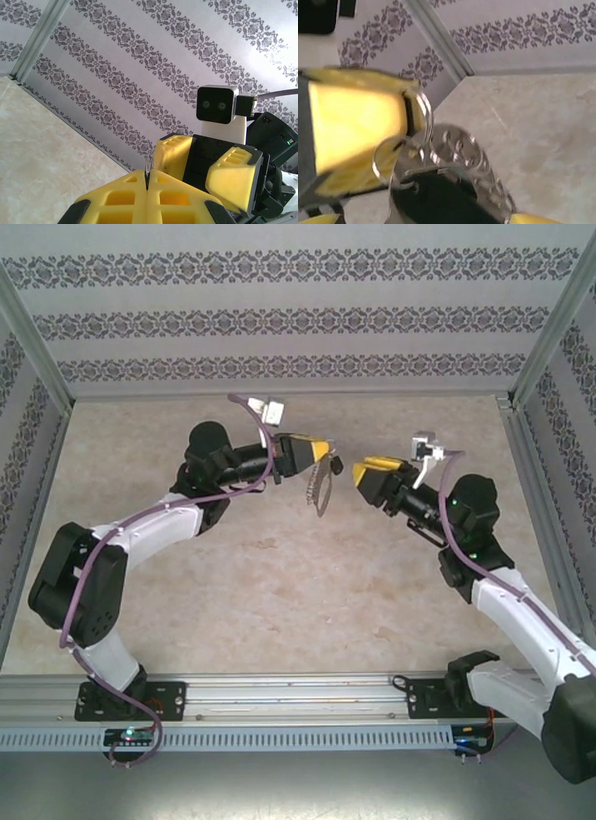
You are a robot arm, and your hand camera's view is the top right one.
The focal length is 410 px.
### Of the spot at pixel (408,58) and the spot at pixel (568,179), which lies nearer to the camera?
spot at pixel (568,179)

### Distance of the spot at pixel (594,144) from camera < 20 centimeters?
no

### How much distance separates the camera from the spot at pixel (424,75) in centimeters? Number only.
94.7

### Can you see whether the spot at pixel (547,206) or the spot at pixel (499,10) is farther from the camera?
spot at pixel (499,10)

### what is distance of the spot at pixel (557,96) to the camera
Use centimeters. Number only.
67.6

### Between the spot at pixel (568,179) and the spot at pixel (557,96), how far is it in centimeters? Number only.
18.9

